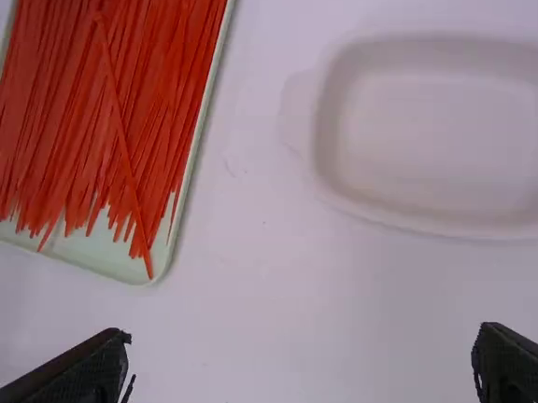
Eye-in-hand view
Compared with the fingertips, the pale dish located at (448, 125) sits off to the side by 114 millimetres right.
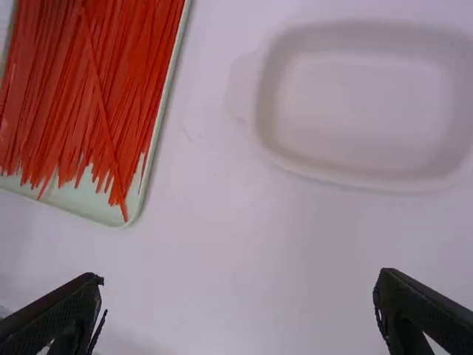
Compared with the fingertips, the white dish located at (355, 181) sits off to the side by 99 millimetres right.
